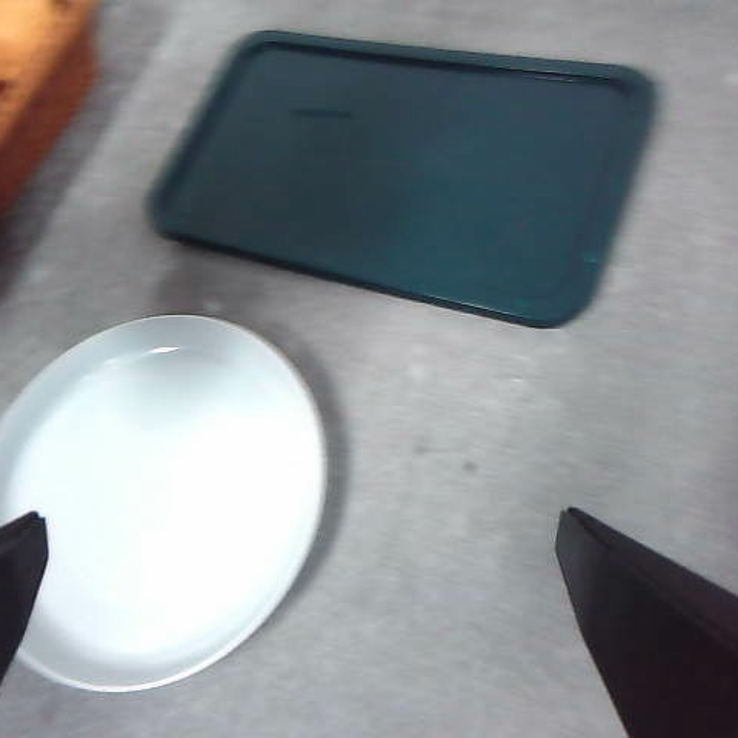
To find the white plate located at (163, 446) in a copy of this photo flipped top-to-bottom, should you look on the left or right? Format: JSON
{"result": "left"}

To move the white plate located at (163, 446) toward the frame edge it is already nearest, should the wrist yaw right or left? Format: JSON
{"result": "right"}

